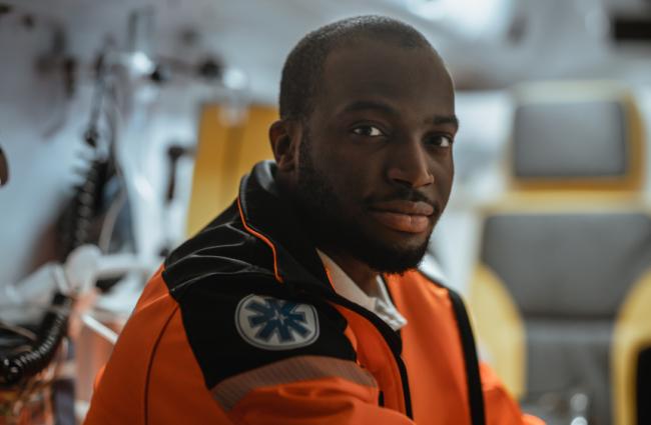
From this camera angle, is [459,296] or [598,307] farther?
[598,307]

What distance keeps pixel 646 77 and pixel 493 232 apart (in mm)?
1118

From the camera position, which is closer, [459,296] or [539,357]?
[459,296]

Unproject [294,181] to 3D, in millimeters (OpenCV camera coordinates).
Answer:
(-29, -30, 670)

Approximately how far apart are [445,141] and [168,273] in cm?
27

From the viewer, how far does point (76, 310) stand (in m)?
0.90

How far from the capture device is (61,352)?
2.86 feet

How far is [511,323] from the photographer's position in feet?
6.07

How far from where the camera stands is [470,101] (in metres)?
2.15

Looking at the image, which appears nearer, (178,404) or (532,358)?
(178,404)

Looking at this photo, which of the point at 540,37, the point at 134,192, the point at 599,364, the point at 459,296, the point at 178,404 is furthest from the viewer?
the point at 540,37

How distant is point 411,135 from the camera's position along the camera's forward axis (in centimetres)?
60

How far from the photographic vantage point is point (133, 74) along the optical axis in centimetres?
115

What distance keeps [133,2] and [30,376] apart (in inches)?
24.2

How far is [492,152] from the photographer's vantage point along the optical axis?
2082mm

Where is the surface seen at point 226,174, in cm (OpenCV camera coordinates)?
(-20, -8, 140)

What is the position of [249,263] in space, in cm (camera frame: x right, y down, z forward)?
(-6, 4, 60)

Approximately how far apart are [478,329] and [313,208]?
1307mm

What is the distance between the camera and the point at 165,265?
2.24 ft

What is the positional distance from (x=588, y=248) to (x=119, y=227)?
1.24 metres

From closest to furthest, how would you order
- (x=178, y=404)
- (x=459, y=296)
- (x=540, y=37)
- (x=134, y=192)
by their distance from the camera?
(x=178, y=404)
(x=459, y=296)
(x=134, y=192)
(x=540, y=37)

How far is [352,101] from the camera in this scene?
1.97 feet

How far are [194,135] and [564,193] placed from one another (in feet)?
3.45
